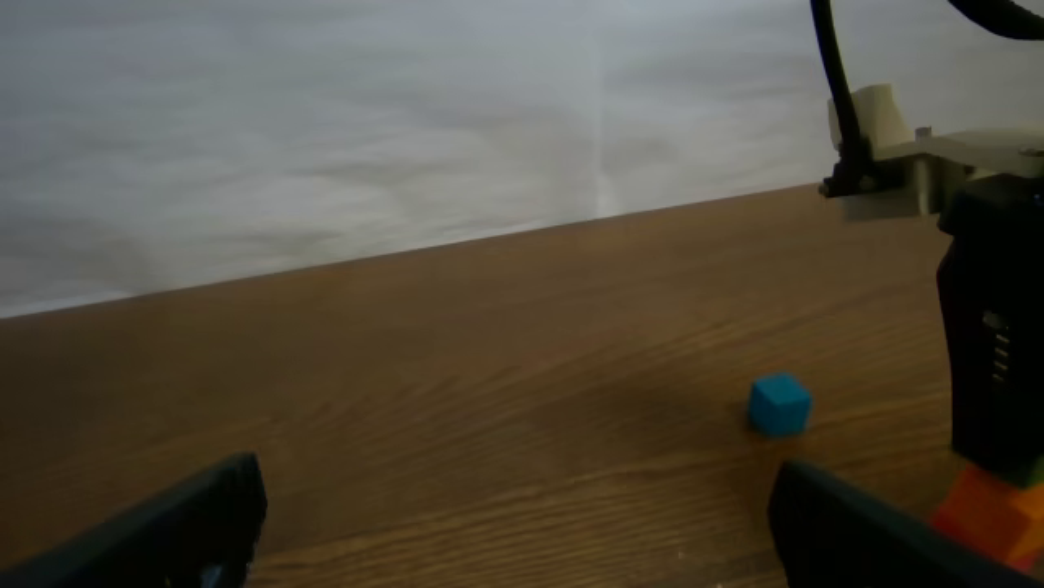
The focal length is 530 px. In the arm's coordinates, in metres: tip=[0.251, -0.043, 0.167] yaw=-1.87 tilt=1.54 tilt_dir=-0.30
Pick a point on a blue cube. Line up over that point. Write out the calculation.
Blue cube: at (780, 405)
Spot straight below the gripper: below the picture
Offset right in the picture ~ 0.142 m
Offset up in the picture ~ 0.194 m
Picture right, in the arm's axes = (cos(yaw), sin(yaw)) = (cos(-1.87), sin(-1.87)) = (-0.295, -0.956)
Picture up, in the arm's axes = (-sin(yaw), cos(yaw)) = (0.956, -0.295)
Move = offset right * picture right + offset up * picture up = 0.142 * (-0.295, -0.956) + 0.194 * (0.956, -0.295) = (0.144, -0.193) m
Goal = tip + move = (0.251, -0.043) + (0.144, -0.193) = (0.395, -0.236) m
Length of the move = sqrt(0.144**2 + (-0.193)**2) = 0.241 m
Lined up to begin with (within 0.02 m)? 0.241 >= 0.02, so no
